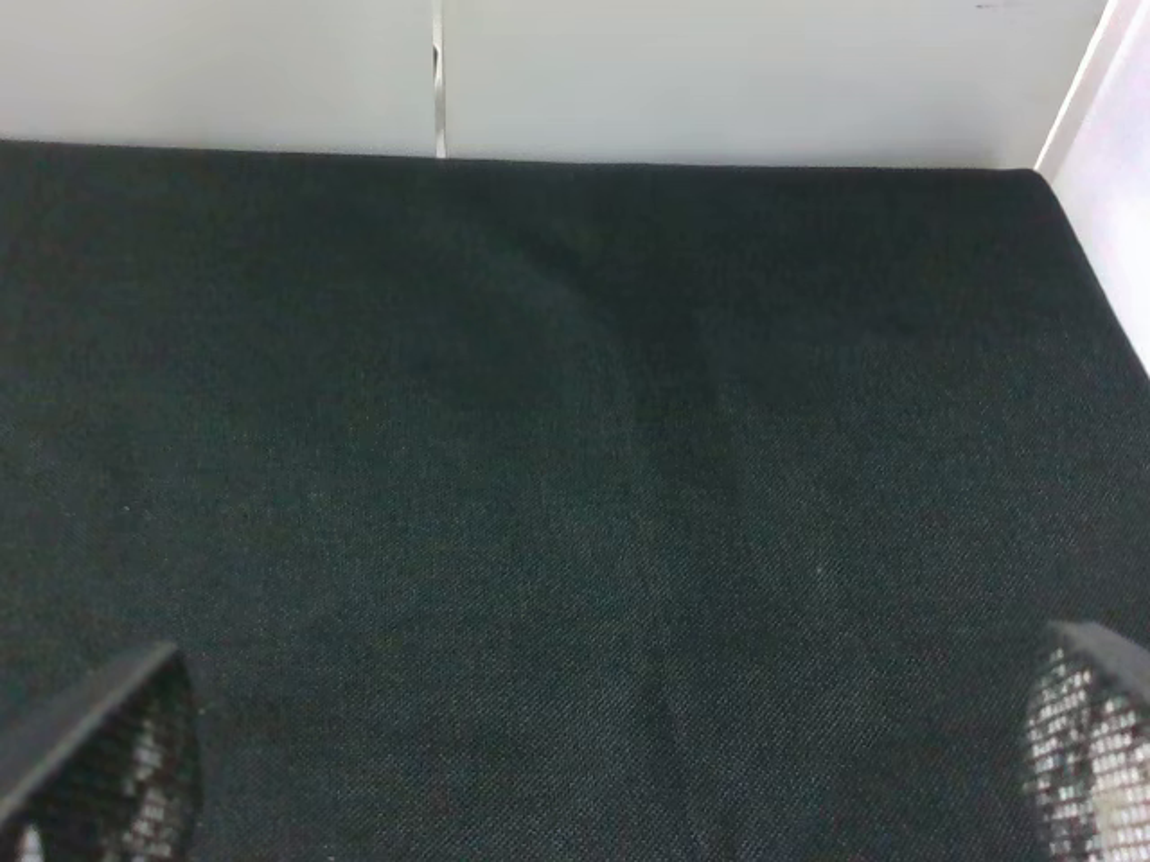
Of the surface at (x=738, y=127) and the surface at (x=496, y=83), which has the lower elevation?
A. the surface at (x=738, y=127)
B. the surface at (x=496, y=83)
A. the surface at (x=738, y=127)
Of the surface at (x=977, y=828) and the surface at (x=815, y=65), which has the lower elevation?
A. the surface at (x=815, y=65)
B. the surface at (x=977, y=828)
B. the surface at (x=977, y=828)
